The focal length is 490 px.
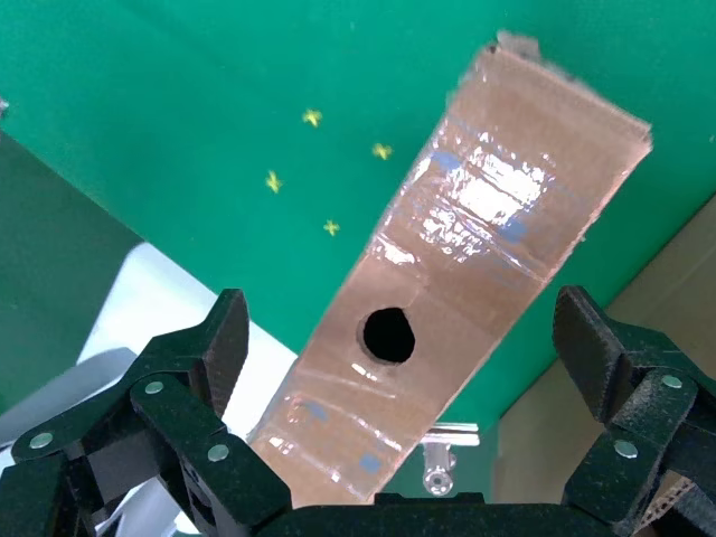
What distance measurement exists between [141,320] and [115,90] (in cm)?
19.5

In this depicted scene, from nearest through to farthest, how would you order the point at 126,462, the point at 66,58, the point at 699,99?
the point at 126,462 < the point at 699,99 < the point at 66,58

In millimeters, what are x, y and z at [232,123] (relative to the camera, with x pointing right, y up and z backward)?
(-90, 104, -352)

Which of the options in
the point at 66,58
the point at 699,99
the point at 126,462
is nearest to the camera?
the point at 126,462

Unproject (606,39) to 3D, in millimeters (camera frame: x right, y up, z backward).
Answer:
(139, 128, -268)

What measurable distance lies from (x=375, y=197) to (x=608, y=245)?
6.08 inches

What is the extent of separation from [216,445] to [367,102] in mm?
274

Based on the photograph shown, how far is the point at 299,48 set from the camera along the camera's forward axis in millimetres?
321

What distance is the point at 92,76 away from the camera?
1.225ft

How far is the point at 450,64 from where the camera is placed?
29.6 centimetres

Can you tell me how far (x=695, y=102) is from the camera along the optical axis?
0.872 feet

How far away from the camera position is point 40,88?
1.282 ft

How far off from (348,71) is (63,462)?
28.6cm

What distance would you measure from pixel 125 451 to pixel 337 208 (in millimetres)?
268

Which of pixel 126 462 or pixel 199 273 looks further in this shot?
pixel 199 273

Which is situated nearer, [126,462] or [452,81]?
[126,462]

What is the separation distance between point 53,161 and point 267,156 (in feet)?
0.65

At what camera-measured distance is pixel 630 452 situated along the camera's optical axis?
0.08 metres

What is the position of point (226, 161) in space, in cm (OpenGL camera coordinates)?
(-9.7, 7.9, -36.4)

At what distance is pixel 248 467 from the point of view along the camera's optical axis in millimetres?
80

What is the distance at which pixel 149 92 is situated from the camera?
0.36m

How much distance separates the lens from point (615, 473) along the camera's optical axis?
0.245 ft

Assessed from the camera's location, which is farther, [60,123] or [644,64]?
[60,123]
